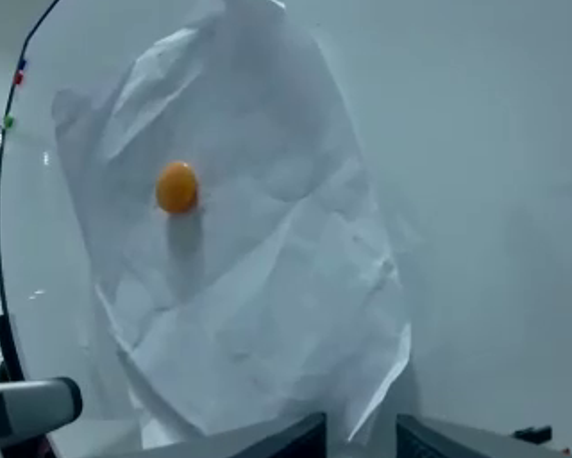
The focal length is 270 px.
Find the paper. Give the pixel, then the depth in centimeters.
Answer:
(249, 254), 14.0 centimeters

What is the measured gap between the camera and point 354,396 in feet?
0.352

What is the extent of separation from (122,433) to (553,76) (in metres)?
0.385

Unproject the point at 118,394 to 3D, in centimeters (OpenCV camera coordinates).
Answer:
(-14.2, 12.2, 18.5)

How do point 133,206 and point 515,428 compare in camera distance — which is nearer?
point 515,428

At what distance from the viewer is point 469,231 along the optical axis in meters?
0.099

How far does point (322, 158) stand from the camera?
130mm

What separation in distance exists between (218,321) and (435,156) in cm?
13.6

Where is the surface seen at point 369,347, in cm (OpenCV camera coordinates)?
(3.5, 5.2, 10.7)

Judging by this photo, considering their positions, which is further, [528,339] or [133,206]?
[133,206]

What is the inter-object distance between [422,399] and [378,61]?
0.555 feet

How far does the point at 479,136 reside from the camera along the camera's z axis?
0.334ft

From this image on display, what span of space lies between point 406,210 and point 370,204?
0.016 m

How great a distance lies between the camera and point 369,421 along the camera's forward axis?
0.344 feet

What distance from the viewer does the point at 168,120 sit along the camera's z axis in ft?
0.572

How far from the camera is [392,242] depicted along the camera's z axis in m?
0.112

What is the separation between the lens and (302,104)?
137 millimetres
